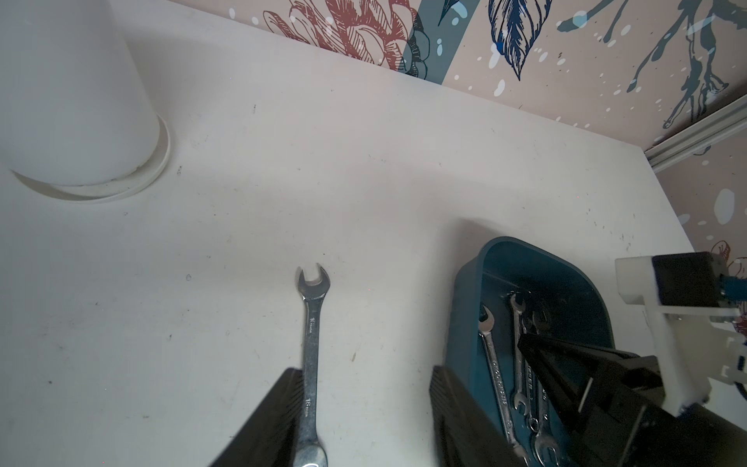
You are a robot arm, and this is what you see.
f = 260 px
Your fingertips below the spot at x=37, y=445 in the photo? No.
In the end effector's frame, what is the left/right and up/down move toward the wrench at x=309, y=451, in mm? To line the gripper up with the wrench at x=309, y=451 in its own frame, it should move 50 mm left and 163 mm down.
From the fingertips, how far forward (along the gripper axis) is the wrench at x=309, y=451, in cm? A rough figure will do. The wrench at x=309, y=451 lies ahead of the gripper tips, along the gripper axis, by 5 cm.
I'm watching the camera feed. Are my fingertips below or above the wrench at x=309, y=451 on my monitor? The fingertips appear above the wrench at x=309, y=451 in the shot.
